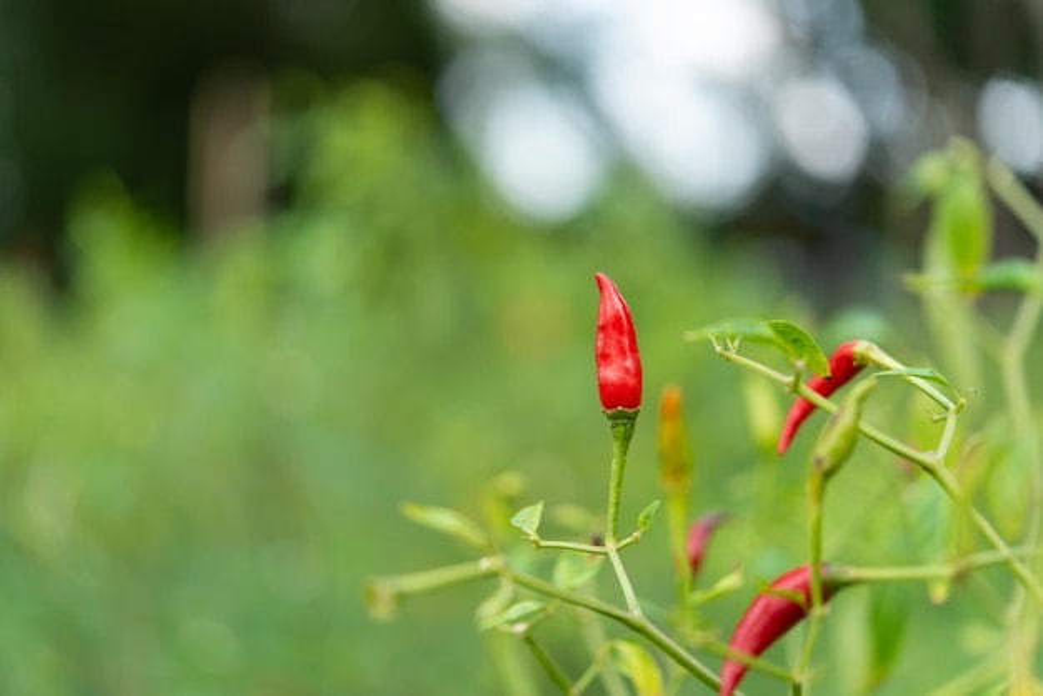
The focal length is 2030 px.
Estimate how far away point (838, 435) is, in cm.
36.2
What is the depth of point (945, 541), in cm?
44.6
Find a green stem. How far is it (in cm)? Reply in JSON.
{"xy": [815, 570], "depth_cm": 38.6}
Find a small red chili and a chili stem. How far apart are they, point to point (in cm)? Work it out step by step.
Small red chili: at (617, 350), depth ≈ 39.7 cm
Chili stem: at (622, 620), depth ≈ 39.2 cm
Gap in the image plane ≈ 5.2 cm
Depth gap = 39.7 − 39.2 = 0.5 cm
Distance = √(gap in the image plane² + depth gap²) = √(5.2² + 0.5²) = 5.2 cm
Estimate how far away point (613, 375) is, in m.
0.39
